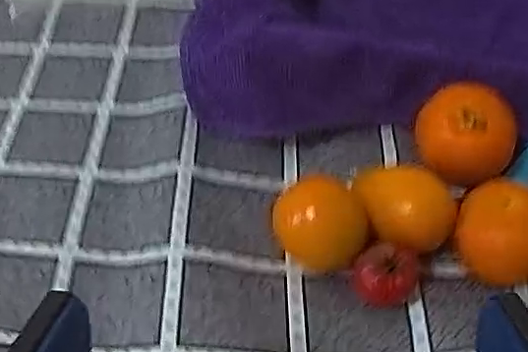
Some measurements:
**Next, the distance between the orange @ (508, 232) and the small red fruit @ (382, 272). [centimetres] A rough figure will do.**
5

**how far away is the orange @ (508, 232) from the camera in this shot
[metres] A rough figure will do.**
0.20

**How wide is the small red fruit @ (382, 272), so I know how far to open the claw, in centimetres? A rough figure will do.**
2

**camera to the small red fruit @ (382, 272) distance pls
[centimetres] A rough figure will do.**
20

